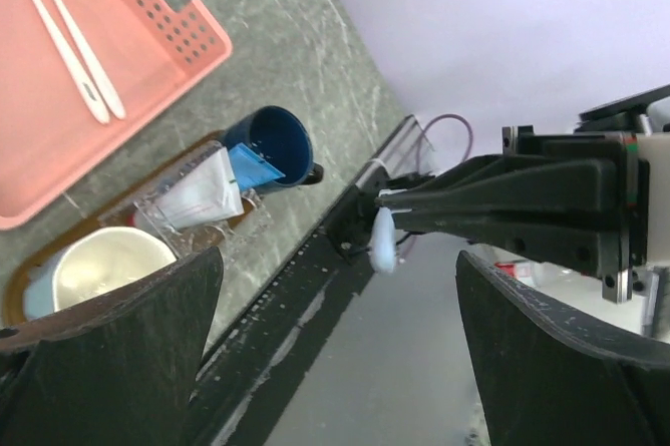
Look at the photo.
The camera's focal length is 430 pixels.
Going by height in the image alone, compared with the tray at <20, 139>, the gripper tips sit lower.
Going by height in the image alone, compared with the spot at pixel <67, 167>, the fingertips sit lower.
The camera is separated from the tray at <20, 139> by 0.38 m.
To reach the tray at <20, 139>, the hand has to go left.
